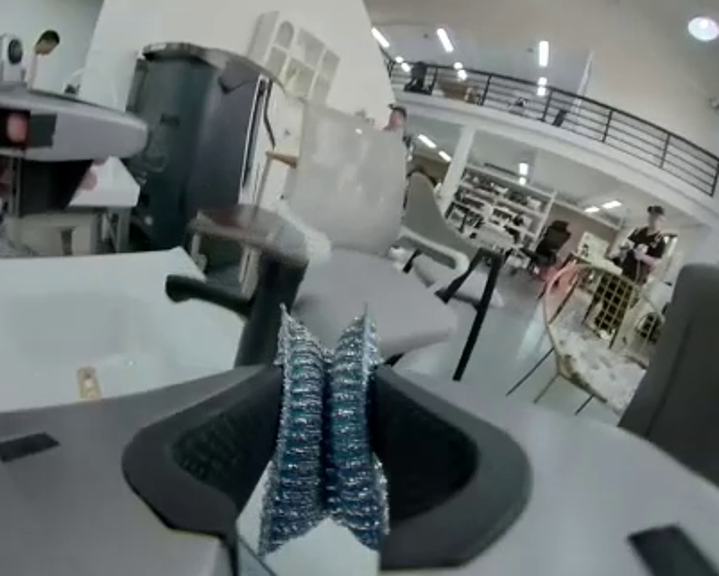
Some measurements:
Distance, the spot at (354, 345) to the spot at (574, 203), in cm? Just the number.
631.0
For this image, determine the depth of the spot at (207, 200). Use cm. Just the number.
102.2
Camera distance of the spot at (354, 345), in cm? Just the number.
10.6
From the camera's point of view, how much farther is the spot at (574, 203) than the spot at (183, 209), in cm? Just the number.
351.3
